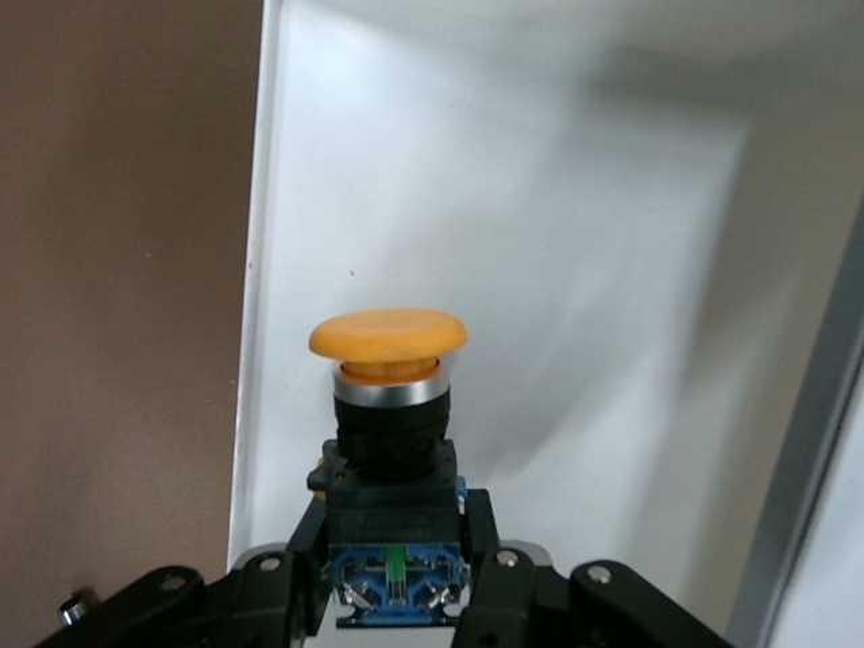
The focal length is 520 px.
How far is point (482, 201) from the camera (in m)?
0.18
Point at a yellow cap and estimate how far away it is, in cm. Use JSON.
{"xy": [385, 344], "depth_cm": 12.3}
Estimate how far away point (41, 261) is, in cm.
37.6
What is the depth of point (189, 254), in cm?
37.8
